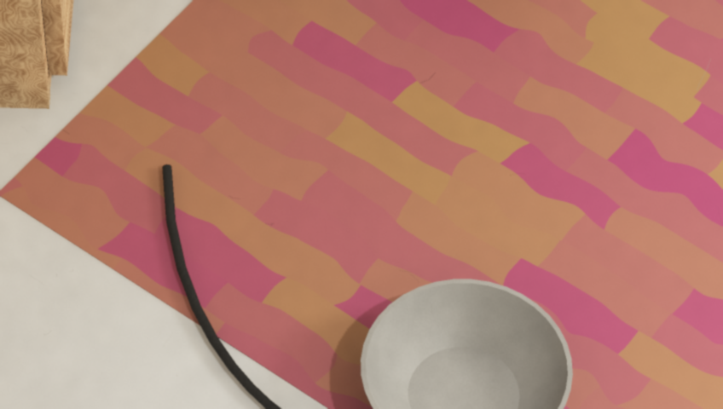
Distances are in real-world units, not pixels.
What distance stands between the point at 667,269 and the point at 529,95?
0.163 meters

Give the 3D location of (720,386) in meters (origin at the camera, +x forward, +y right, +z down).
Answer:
(1.752, 0.225, 0.114)

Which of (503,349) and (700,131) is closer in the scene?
(503,349)

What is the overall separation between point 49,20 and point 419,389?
34.3cm

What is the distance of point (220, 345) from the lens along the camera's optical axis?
175.2cm

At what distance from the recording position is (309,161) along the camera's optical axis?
1844 millimetres

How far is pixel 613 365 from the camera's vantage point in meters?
1.759

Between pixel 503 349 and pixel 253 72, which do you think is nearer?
pixel 503 349

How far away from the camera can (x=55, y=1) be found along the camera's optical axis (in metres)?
1.800

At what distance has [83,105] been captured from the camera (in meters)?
1.867

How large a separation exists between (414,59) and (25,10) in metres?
0.277

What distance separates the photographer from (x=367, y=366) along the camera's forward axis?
5.620 feet

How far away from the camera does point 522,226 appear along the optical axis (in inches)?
71.60

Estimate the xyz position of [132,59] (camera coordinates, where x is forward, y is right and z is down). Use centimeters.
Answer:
(189.1, -15.5, -9.8)

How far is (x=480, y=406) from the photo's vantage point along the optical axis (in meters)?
1.734

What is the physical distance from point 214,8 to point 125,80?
0.283ft

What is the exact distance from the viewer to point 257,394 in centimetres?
173.2

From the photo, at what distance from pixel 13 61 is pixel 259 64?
0.172 meters

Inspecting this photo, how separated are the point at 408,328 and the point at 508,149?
0.557 ft

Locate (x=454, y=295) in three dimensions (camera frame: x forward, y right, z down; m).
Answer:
(1.753, 0.058, 0.057)
